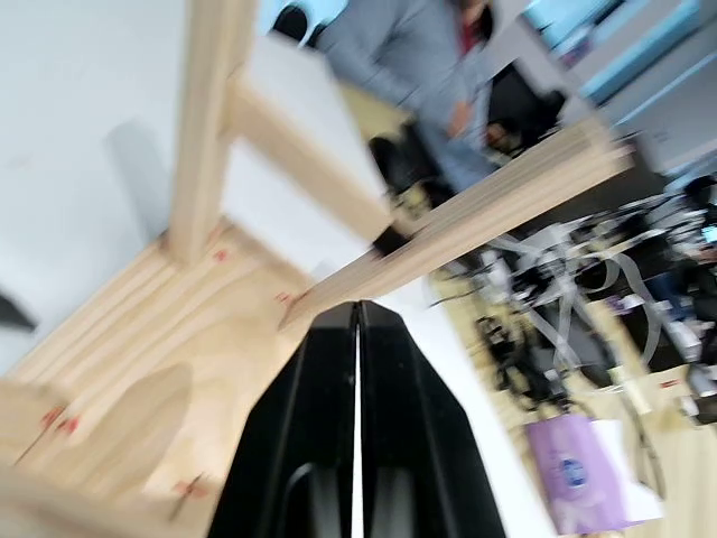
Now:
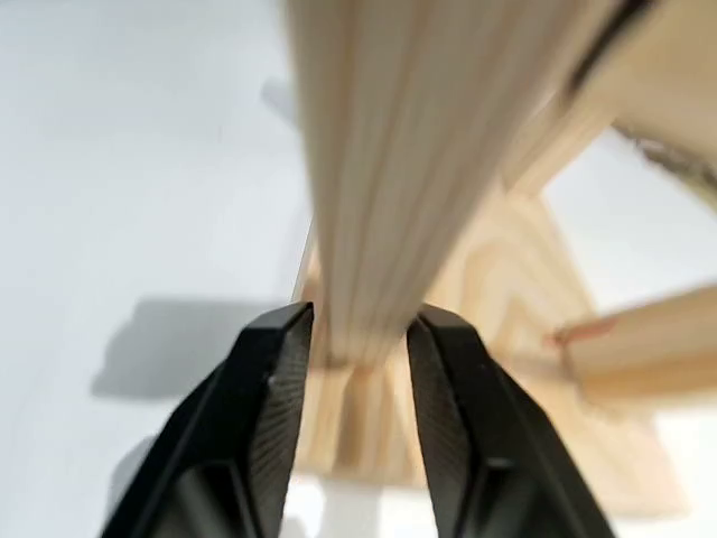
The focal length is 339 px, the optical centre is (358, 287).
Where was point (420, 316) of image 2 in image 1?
on the gripper
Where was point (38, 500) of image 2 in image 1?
out of view
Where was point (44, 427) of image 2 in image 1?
out of view
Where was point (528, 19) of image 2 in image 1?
moved
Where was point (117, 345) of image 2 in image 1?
out of view
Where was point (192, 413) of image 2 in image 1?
on the gripper
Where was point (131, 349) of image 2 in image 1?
out of view
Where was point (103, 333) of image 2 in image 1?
out of view
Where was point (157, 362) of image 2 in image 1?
out of view
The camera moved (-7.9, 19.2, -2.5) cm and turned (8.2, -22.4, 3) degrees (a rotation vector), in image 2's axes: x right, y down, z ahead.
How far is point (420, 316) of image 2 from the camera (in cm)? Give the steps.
In image 1: it moves with the camera, so can't triangulate
Estimated depth ≈ 7.9 cm
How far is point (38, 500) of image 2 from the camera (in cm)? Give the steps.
In image 1: out of view, so can't triangulate
Estimated depth ≈ 9.7 cm
